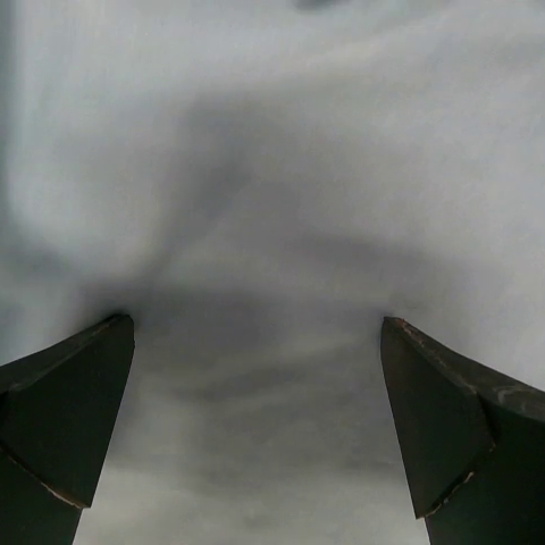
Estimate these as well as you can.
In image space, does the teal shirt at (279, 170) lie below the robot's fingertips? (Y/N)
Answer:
N
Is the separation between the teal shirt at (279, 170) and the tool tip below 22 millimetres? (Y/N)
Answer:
N
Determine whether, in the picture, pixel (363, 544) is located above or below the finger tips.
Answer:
below
